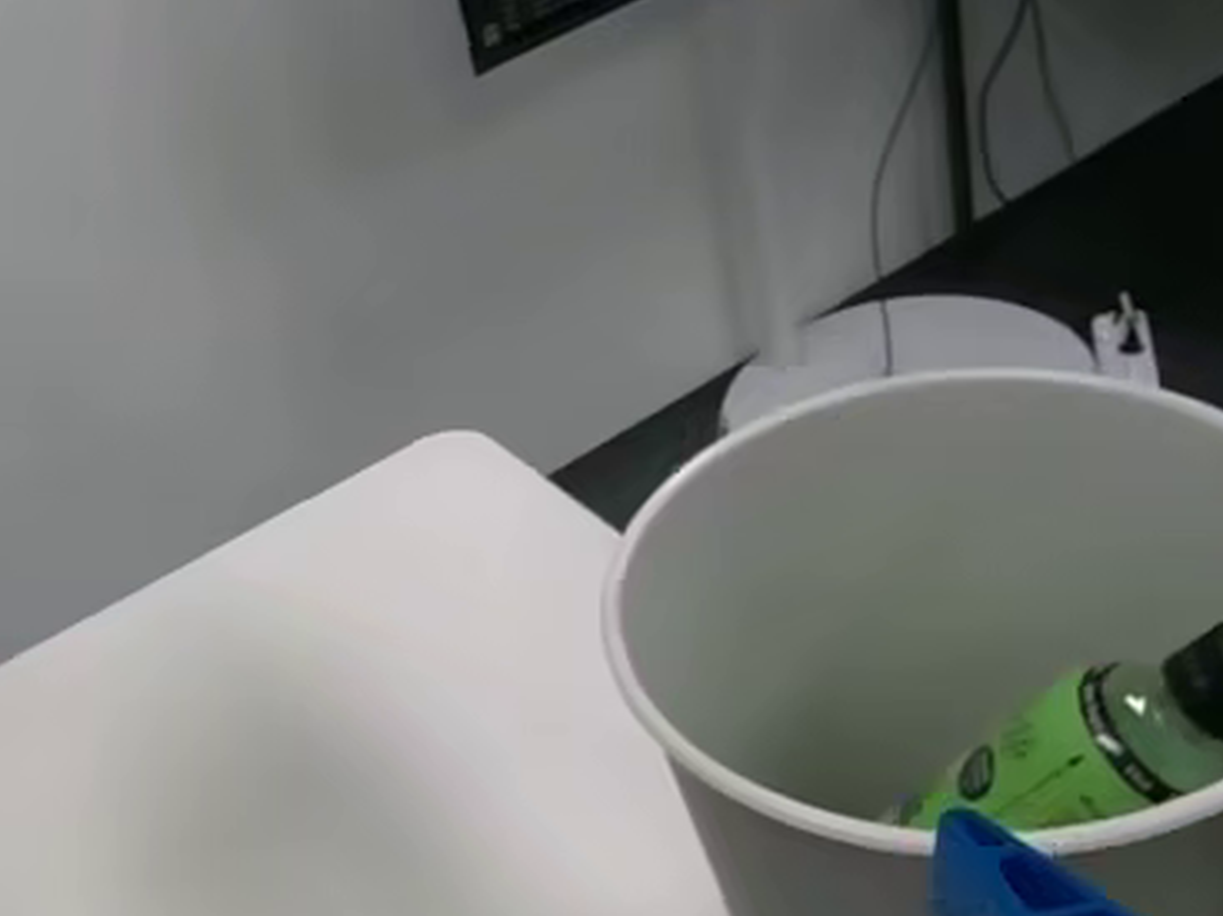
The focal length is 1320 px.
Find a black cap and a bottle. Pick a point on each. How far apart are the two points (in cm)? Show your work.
Black cap: pixel (1208, 667), depth ≈ 37.2 cm
Bottle: pixel (1101, 744), depth ≈ 38.9 cm
Offset across the image ≈ 3.4 cm
Depth offset = 38.9 - 37.2 = 1.7 cm
Straight-line distance = sqrt(offset across the image^2 + depth offset^2) = sqrt(3.4^2 + 1.7^2) = 3.8 cm
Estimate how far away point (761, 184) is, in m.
2.078
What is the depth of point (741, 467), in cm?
45.9
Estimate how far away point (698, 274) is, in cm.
214.8
